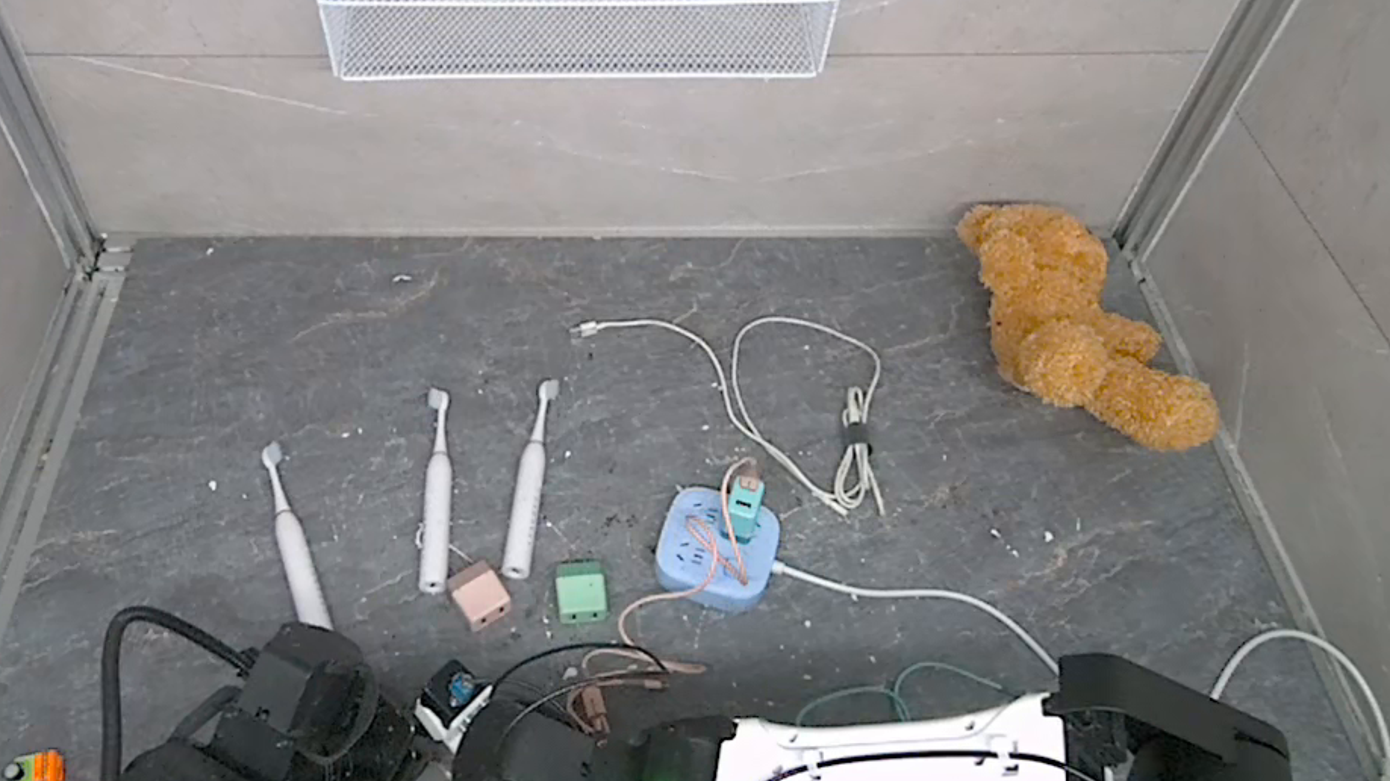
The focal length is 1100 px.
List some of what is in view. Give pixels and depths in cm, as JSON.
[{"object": "pink charger plug", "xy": [482, 598], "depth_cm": 93.8}, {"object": "brown teddy bear", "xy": [1045, 274], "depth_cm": 108.4}]
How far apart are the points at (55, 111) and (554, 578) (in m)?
0.708
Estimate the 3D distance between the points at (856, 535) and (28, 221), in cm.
91.2
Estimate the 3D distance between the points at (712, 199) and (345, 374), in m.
0.445
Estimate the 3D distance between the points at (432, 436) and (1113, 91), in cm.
76.8
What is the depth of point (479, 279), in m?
1.200
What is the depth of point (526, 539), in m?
0.977
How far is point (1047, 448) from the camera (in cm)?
106.7
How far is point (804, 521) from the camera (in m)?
1.009
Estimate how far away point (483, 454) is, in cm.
105.9
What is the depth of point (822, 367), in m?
1.122
